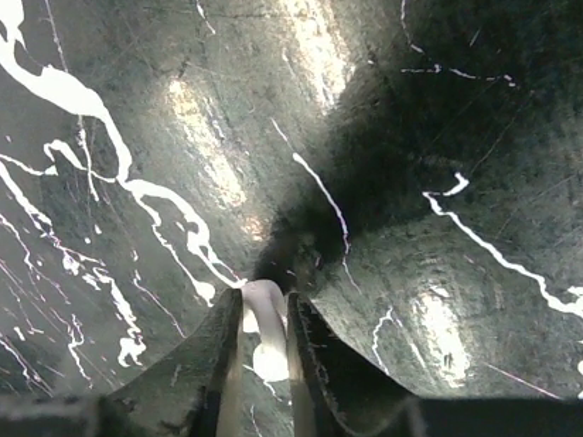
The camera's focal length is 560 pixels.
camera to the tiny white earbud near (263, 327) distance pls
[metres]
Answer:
0.16 m
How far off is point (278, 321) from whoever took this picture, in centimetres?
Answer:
16 cm
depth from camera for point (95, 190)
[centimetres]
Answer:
16 cm
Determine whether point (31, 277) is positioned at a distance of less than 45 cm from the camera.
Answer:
Yes
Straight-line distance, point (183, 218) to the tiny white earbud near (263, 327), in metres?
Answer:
0.04 m
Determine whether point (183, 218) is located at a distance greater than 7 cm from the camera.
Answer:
Yes
